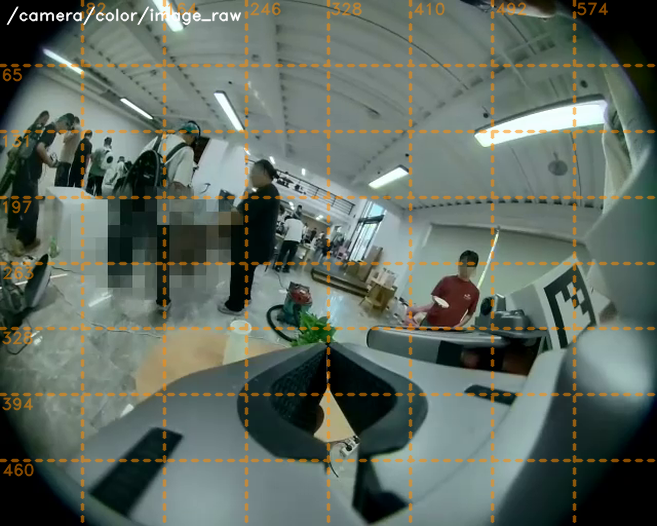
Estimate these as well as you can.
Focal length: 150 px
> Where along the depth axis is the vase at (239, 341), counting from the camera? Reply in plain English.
It's roughly 0.50m from the lens.
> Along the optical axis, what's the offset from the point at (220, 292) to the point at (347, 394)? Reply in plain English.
Looks like -1.66m.
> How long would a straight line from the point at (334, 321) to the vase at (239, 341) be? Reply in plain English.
roughly 1.99m
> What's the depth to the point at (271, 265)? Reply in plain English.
I'd estimate 3.61m.
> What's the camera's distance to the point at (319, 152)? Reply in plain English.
The point at (319, 152) sits about 3.19m away.
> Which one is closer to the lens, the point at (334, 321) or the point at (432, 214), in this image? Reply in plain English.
It looks like the point at (334, 321) is nearer.
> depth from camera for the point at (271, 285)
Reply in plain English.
Maybe 2.60m.
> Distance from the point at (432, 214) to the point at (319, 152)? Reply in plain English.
Estimated: 3.20m.
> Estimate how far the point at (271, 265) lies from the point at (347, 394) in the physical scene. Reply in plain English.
About 3.80m.
